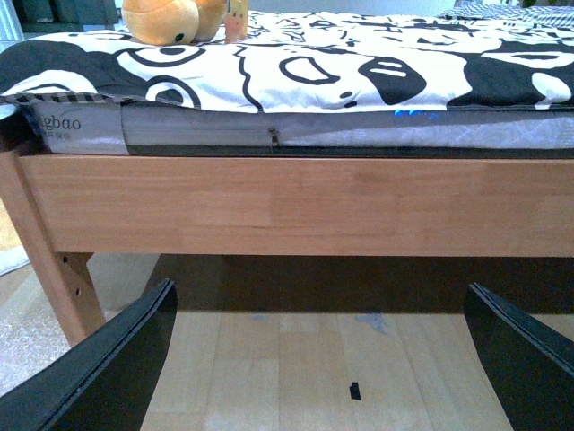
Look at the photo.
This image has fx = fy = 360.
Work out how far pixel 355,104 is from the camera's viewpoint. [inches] It's roughly 16.1 inches from the lens.
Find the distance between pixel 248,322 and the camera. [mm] The depth is 781 millimetres.
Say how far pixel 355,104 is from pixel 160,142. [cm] I'd say 23.9 centimetres.
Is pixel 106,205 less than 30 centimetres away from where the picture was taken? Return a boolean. false
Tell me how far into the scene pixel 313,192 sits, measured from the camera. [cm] About 47.7 centimetres.
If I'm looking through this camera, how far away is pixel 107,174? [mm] Somewhere near 460 millimetres.
